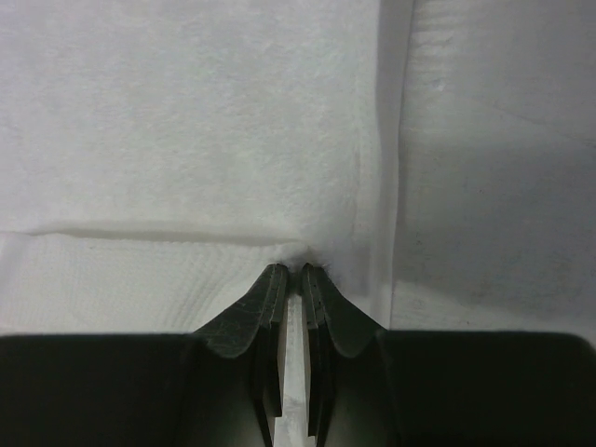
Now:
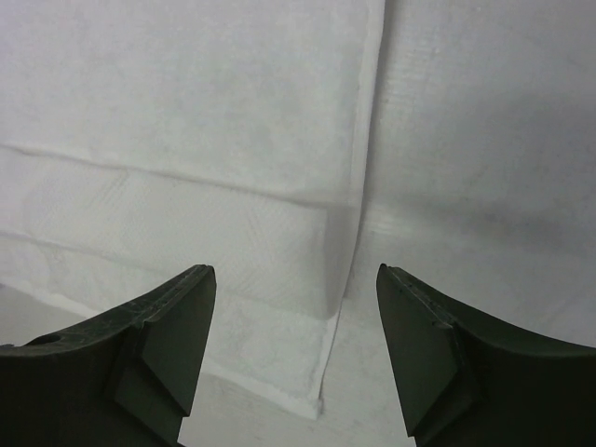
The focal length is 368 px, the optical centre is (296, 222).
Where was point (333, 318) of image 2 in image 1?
hidden
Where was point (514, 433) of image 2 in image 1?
on the gripper
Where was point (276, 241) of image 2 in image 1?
hidden
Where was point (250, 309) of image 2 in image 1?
hidden
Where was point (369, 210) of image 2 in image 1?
hidden
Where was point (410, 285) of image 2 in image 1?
on the gripper
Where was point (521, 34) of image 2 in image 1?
[500, 111]
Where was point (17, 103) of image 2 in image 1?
out of view
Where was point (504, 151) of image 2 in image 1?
[501, 261]
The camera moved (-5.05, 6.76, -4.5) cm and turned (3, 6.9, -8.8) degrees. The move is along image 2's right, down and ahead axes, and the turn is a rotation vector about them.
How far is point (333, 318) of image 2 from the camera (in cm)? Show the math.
In image 1: hidden, so can't triangulate
Depth ≈ 24.9 cm
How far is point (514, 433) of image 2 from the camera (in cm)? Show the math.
In image 1: it moves with the camera, so can't triangulate
Depth ≈ 6.2 cm
